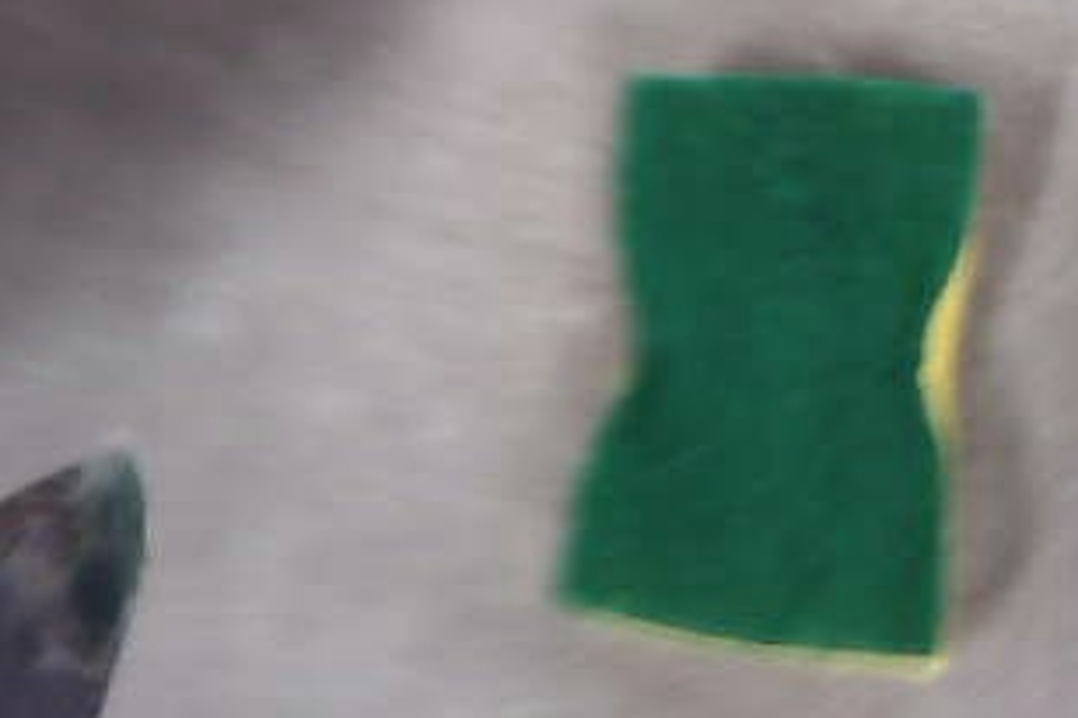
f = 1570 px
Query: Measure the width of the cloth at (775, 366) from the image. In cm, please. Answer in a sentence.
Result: From the image, the width of the cloth at (775, 366) is estimated at 6.0 centimetres.
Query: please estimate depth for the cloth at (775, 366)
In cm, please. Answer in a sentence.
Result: The estimated depth of the cloth at (775, 366) from the camera is 27.3 centimetres.
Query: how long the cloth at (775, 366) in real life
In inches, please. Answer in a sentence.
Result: The span of the cloth at (775, 366) along its longest direction is 3.9 inches.
